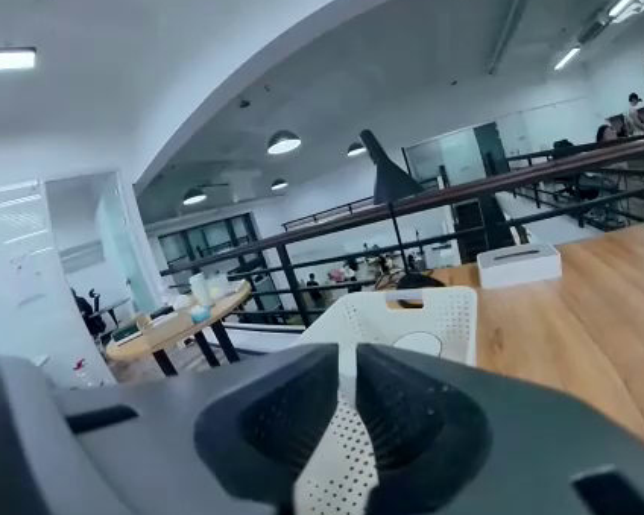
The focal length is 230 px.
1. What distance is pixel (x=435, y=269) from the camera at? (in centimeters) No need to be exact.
75
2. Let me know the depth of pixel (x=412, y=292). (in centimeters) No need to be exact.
38
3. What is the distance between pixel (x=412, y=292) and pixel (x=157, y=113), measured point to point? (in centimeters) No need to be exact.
277
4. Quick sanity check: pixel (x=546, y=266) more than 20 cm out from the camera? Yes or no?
yes
